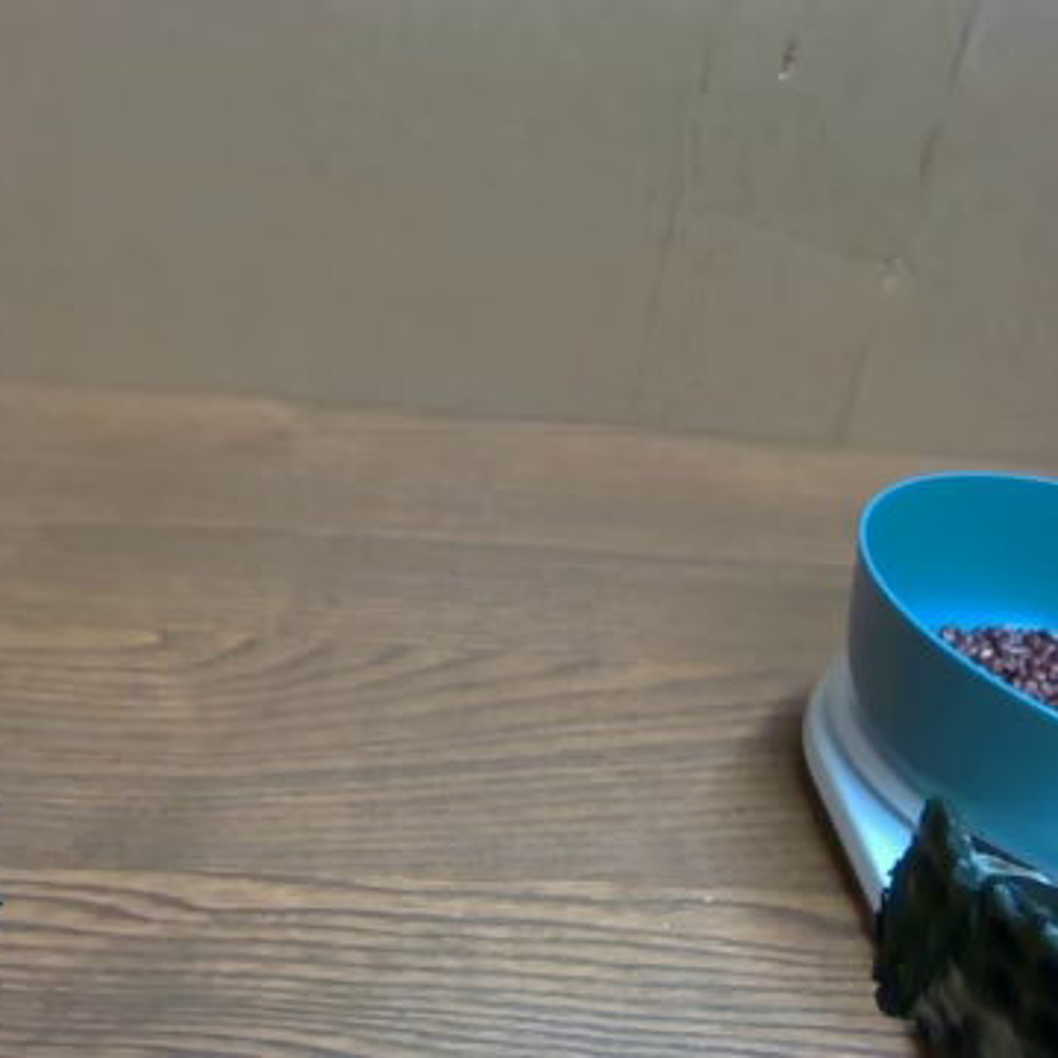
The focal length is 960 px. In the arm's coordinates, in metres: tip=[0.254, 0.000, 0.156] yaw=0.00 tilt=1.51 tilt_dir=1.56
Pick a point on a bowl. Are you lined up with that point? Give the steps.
Bowl: at (994, 548)
Going straight down, the gripper lands: below the image
Offset right in the image ≈ 0.223 m
Offset up in the image ≈ 0.252 m
Image right, in the arm's axes = (cos(yaw), sin(yaw)) = (cos(0.00), sin(0.00)) = (1.000, 0.000)
Image up, in the arm's axes = (-sin(yaw), cos(yaw)) = (0.000, 1.000)
Move = offset right * image right + offset up * image up = 0.223 * (1.000, 0.000) + 0.252 * (0.000, 1.000) = (0.223, 0.252) m
Goal = tip + move = (0.254, 0.000) + (0.223, 0.252) = (0.477, 0.252) m
Length of the move = sqrt(0.223^2 + 0.252^2) = 0.337 m
Lined up (within 0.02 m)? 0.337 >= 0.02, so no
